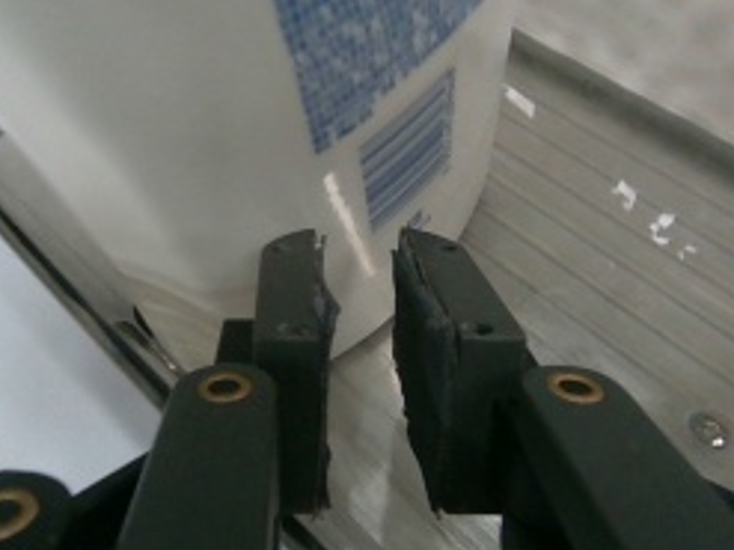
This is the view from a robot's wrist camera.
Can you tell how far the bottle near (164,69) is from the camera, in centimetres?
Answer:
around 6.8 cm
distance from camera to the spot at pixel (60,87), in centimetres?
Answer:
around 6.6 cm
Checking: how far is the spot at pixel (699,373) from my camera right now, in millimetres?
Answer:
around 161 mm
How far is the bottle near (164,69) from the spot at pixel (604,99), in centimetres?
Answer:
around 15.9 cm
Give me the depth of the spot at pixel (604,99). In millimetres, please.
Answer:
around 195 mm
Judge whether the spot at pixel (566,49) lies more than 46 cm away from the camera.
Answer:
no
